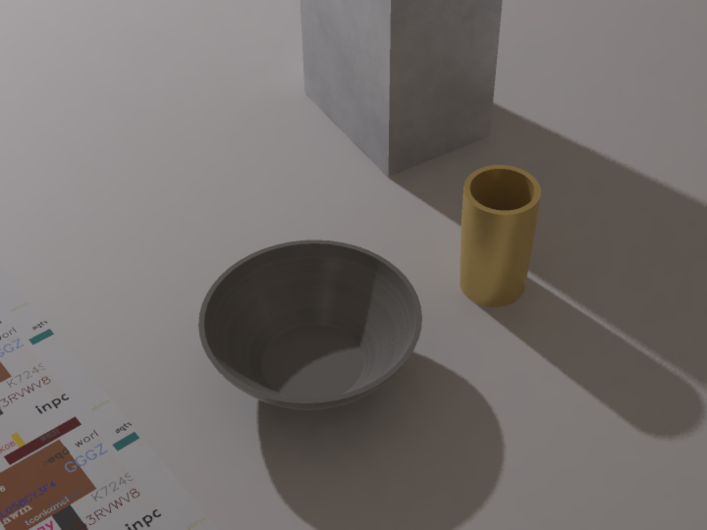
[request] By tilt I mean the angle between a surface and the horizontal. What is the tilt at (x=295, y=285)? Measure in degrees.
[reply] 51°
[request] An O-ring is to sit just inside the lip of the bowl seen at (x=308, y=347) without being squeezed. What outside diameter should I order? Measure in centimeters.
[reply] 8.0 centimeters
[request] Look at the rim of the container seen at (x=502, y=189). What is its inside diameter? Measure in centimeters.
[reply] 2.6 centimeters
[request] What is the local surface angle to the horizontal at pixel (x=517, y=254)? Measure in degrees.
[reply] 88°
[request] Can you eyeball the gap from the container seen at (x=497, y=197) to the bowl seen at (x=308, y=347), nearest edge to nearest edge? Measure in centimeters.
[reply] 3.1 centimeters
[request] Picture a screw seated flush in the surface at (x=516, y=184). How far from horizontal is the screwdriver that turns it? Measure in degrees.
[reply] 0°
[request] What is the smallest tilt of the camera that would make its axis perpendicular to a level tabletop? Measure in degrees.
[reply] 46°
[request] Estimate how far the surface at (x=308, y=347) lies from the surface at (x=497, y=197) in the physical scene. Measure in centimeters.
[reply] 9.9 centimeters
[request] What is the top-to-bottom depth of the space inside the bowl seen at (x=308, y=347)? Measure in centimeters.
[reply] 2.7 centimeters
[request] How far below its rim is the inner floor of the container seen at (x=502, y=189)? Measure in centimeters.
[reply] 5.0 centimeters
